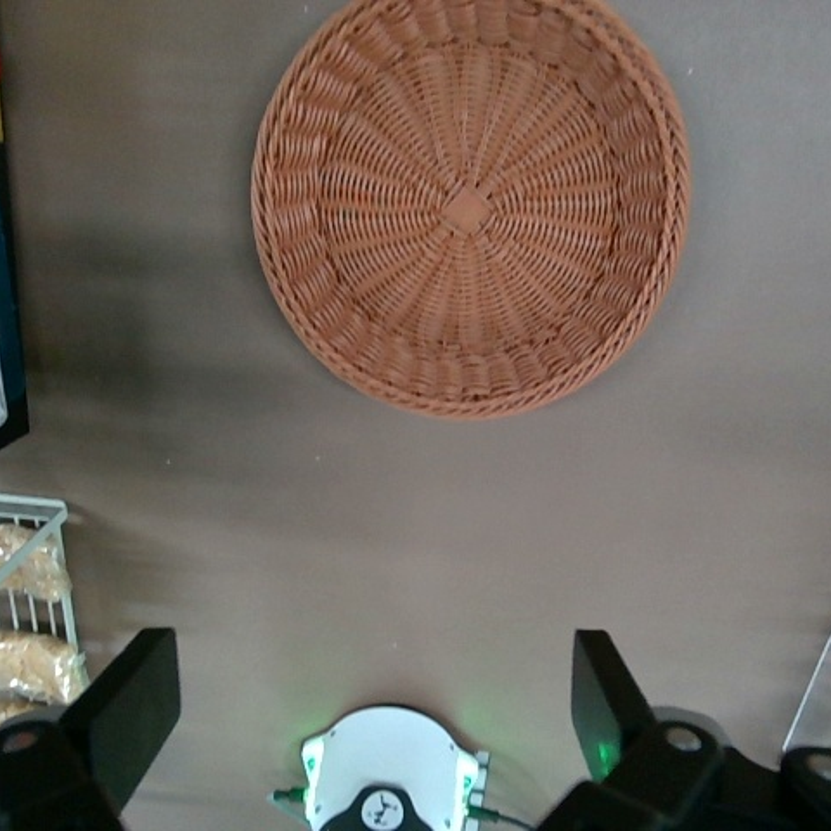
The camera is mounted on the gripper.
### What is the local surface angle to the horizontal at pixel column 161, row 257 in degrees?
0°

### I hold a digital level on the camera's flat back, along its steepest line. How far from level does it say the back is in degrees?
22°

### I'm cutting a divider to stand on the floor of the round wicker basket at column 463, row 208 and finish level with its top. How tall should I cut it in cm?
4.6 cm

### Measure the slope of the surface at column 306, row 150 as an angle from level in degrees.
56°

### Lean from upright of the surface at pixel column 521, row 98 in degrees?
89°

